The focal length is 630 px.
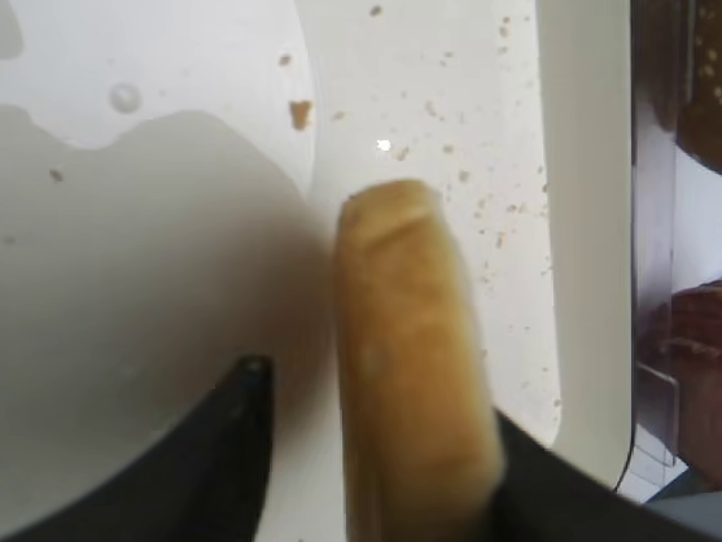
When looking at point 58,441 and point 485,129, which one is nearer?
point 58,441

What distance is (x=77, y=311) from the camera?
13.4 cm

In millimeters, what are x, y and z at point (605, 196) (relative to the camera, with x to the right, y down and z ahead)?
(73, -22, 192)

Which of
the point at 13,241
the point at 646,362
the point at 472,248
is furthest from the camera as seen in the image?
the point at 646,362

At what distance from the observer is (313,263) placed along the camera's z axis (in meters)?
0.162

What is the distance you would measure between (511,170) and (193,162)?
0.321 feet

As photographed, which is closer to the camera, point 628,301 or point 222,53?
point 222,53

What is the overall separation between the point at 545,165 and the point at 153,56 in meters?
0.123

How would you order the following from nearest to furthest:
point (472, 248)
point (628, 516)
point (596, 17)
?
point (628, 516), point (596, 17), point (472, 248)

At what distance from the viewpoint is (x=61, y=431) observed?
141mm

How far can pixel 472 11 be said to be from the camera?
0.166 meters

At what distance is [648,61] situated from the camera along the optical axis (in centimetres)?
17.6

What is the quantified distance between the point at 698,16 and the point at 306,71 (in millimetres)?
103

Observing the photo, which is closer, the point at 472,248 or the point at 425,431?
the point at 425,431

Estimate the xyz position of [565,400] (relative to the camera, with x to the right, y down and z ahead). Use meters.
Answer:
(0.076, 0.048, 0.240)

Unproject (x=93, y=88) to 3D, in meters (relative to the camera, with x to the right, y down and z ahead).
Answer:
(-0.052, -0.036, 0.123)

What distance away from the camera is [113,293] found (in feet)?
0.450

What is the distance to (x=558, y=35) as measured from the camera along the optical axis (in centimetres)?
17.9

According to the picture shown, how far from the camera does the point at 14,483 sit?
13.9 centimetres

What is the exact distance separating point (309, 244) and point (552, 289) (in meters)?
0.099

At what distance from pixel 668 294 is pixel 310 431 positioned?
146 mm

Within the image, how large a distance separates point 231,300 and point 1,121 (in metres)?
0.062

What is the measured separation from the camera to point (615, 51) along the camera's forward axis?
17.2 cm
